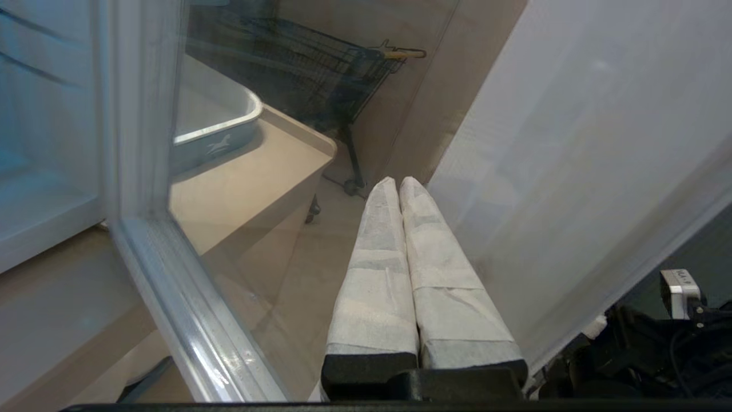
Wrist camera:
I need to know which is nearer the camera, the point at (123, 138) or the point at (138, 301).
point at (123, 138)
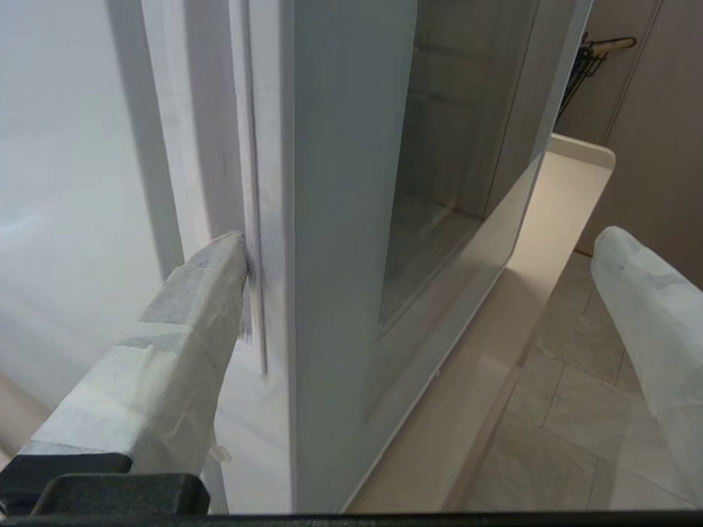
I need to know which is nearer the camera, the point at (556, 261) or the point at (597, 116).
point at (556, 261)
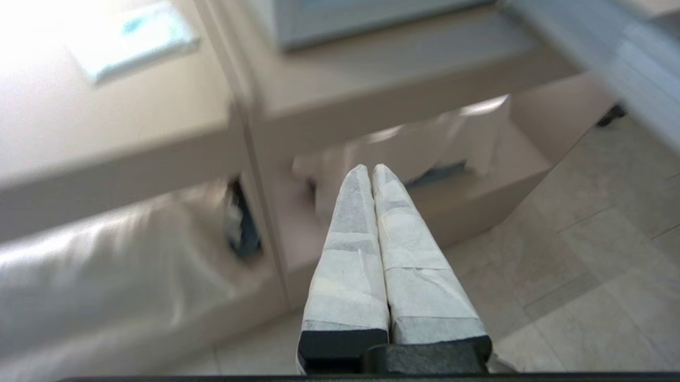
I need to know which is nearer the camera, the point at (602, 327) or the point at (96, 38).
point at (96, 38)
